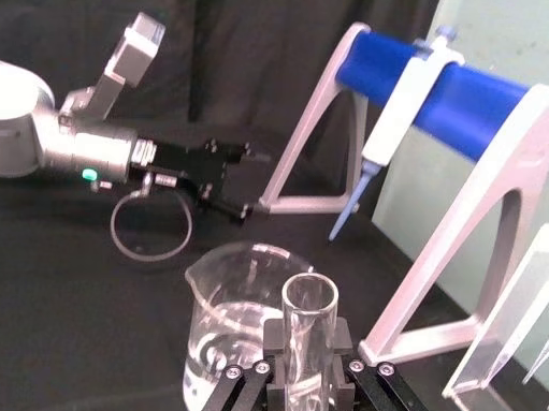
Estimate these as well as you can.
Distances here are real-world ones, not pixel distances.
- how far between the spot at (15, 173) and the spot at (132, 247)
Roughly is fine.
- Approx. 141 millimeters
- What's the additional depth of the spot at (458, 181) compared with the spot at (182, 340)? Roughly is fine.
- Approx. 460 millimeters
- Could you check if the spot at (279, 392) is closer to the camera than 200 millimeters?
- Yep
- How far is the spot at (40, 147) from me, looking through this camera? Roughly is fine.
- Approx. 393 millimeters
